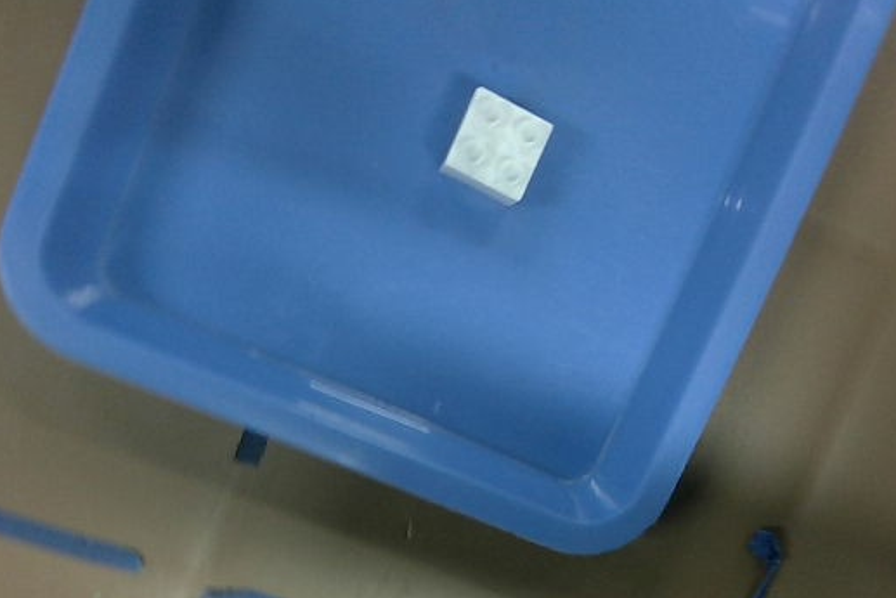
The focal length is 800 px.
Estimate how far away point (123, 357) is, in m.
0.286
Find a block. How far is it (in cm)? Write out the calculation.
Position in the image: (501, 137)
Edge pixels: (478, 188), (516, 104)
Size in pixels = √((516 - 478)² + (188 - 104)²) = 92 px
Real size ≈ 3.4 cm
Depth = focal length × real size / size in pixels = 800 × 3.4 / 92 = 29.6 cm
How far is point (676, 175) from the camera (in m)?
0.339
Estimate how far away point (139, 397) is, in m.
0.319
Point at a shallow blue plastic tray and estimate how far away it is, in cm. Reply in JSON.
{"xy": [240, 236], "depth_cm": 31.4}
